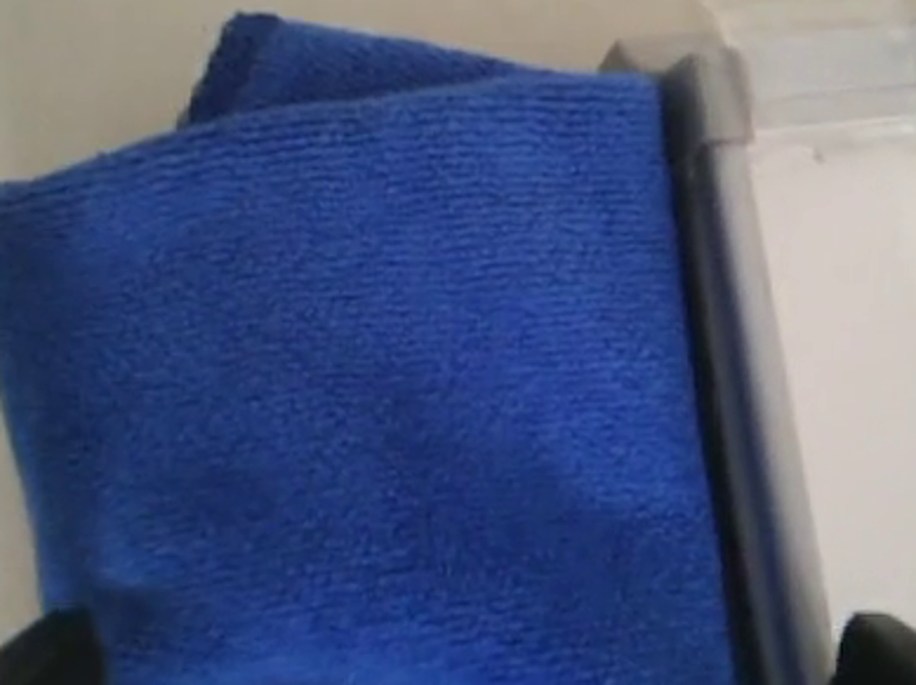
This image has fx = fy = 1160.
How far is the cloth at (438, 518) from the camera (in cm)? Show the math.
True span ≈ 7.2 cm
Edge pixels: (41, 574), (708, 481)
Span in the image = sqrt((708 - 41)^2 + (574 - 481)^2) = 673 px
Depth = focal length * true span / span in the image = 1160 * 7.2 / 673 = 12.4 cm
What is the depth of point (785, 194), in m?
0.160
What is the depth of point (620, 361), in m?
0.124
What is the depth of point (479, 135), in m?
0.123
